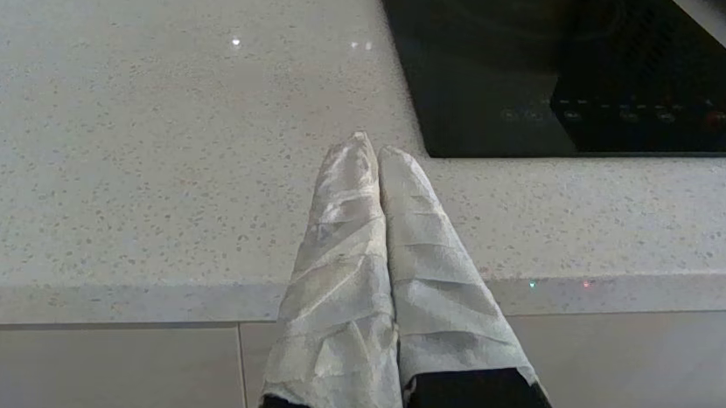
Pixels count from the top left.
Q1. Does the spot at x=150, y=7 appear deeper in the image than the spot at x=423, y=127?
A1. yep

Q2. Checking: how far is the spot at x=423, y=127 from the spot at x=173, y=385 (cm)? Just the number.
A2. 25

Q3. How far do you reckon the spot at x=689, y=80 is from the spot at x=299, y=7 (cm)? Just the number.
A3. 36

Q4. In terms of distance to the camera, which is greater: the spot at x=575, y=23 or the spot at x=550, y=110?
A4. spot at x=575, y=23

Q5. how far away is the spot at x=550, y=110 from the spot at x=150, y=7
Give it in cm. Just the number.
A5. 37

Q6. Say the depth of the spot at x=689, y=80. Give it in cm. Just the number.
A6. 51

